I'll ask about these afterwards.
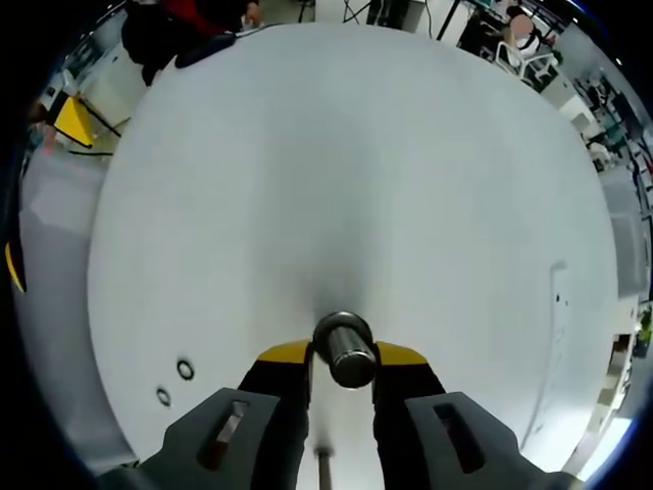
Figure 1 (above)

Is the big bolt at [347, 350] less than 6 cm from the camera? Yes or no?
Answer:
No
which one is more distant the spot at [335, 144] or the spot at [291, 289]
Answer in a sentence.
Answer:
Comparing the spot at [291, 289] and the spot at [335, 144], the more distant object is the spot at [335, 144].
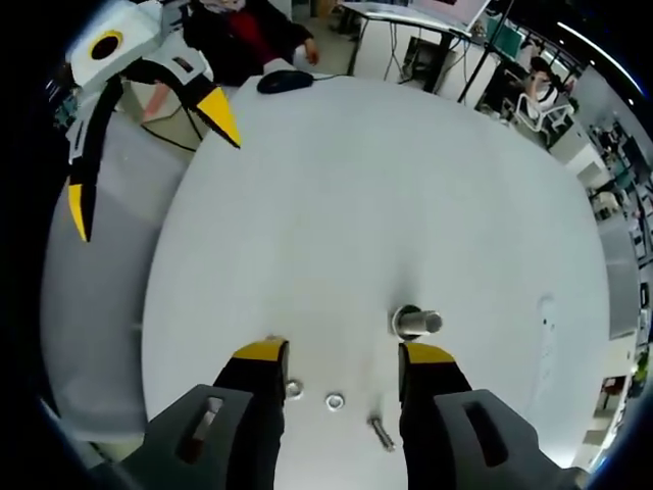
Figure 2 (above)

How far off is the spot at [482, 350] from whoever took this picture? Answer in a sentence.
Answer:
The spot at [482, 350] has a depth from the camera of 19.4 cm.
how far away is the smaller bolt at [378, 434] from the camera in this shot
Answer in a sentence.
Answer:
The z-distance from the camera to the smaller bolt at [378, 434] is 14.6 cm.
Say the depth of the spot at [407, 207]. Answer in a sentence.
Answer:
From the lens, the spot at [407, 207] is about 24.7 cm away.
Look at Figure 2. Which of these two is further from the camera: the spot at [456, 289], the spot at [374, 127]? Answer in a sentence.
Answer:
Between the spot at [456, 289] and the spot at [374, 127], the greater distance from the camera belongs to the spot at [374, 127].
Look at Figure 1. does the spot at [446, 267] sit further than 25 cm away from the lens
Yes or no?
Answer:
No
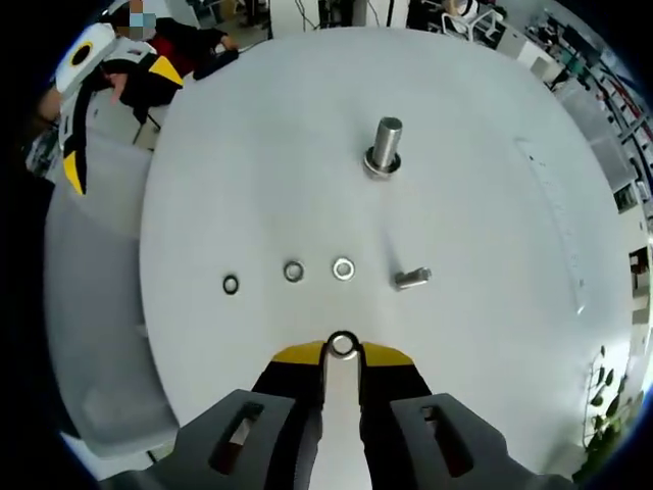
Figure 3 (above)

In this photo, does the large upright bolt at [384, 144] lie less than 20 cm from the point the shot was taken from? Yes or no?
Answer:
Yes
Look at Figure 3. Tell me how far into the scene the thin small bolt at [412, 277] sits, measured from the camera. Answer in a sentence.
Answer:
The image puts the thin small bolt at [412, 277] at a depth of 14.2 cm.
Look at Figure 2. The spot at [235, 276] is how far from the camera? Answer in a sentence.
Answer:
The range from the camera to the spot at [235, 276] is 21.1 cm.
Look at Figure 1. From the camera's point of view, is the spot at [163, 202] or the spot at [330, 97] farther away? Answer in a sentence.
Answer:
As for the spot at [330, 97] and the spot at [163, 202], the farther away is the spot at [330, 97].
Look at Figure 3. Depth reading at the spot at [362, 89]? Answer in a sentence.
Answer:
The scene depth at the spot at [362, 89] is 23.9 cm.
